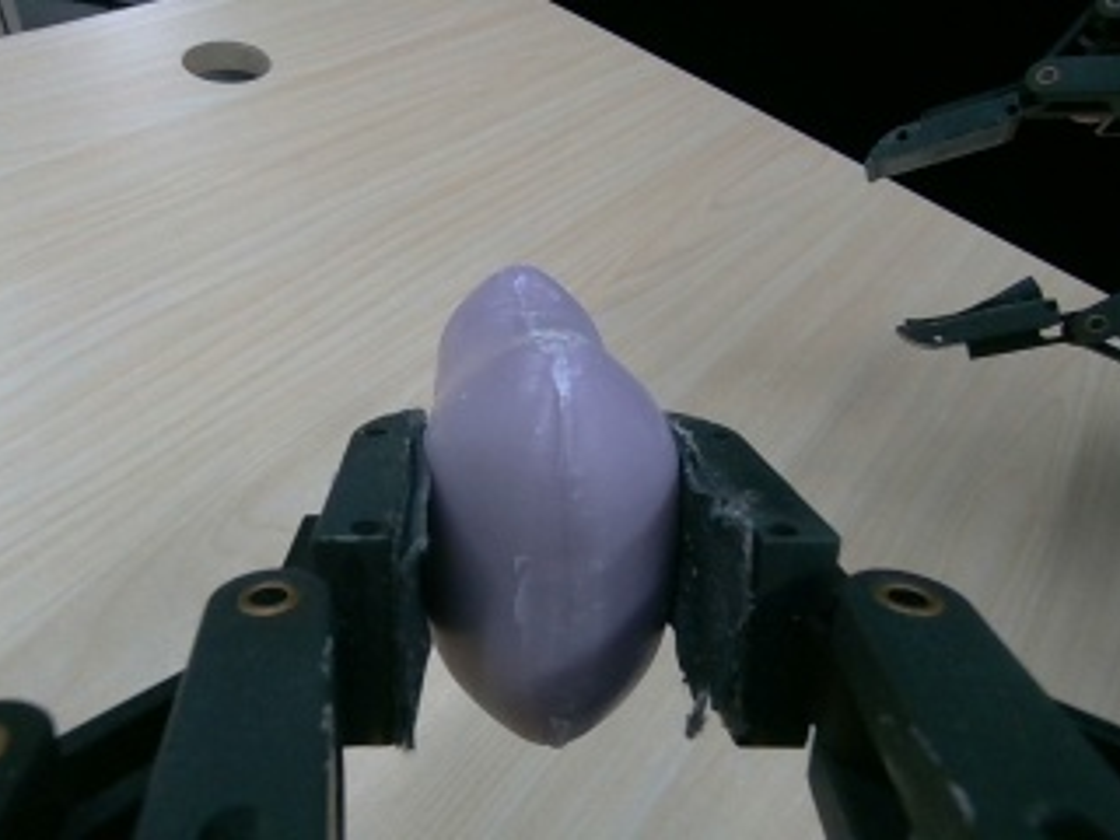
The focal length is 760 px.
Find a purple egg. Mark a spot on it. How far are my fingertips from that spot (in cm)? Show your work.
Where the fingertips would meet: at (544, 470), depth ≈ 11.4 cm
Purple egg: at (547, 446), depth ≈ 8.0 cm
Ahead = object depth - fingertip depth = 8.0 - 11.4 = -3.4 cm
Right of the fingertips ≈ -0.2 cm
Down from the fingertips ≈ -0.5 cm
Distance = √(ahead² + right² + down²) = √((-3.4)² + (-0.2)² + (-0.5)²) = 3.4 cm
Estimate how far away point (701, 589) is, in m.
0.084
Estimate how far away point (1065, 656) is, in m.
0.270
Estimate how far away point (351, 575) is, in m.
0.074
